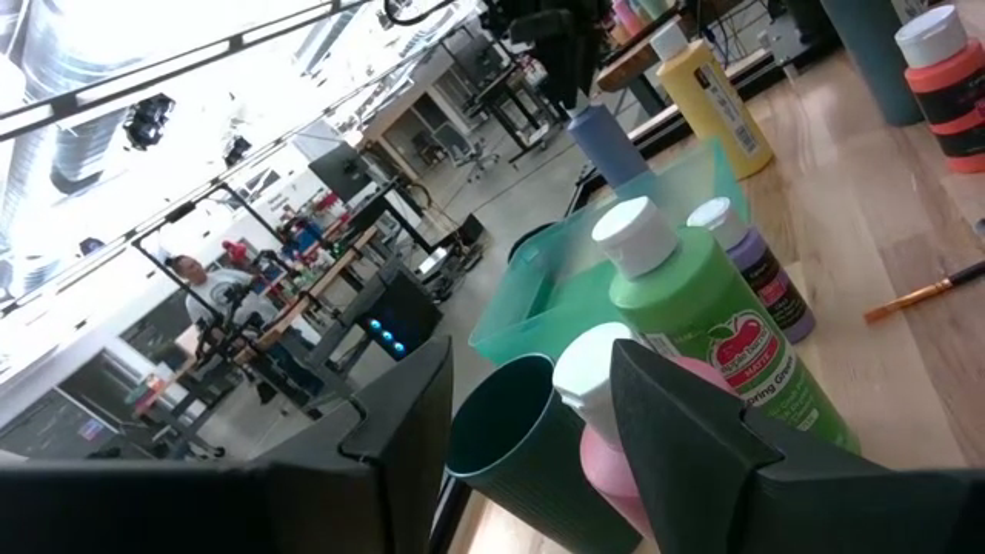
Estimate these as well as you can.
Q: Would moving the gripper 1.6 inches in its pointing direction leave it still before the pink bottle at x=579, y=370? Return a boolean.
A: False
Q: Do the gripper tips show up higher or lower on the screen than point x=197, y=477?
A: Higher
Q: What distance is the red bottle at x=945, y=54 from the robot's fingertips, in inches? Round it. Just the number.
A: 13
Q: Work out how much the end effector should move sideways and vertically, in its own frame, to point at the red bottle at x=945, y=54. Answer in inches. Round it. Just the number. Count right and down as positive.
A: [10, -3]
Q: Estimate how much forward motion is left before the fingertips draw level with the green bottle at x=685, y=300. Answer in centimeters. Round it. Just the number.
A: 8
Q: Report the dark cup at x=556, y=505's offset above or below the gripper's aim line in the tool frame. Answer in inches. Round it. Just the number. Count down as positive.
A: 5
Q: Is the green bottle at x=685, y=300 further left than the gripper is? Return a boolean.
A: False
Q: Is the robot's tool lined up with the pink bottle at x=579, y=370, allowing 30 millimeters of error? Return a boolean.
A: True
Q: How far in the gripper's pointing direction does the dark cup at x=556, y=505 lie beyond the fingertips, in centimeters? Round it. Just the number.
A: 10
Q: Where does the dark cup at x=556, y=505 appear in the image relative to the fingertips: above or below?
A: Below
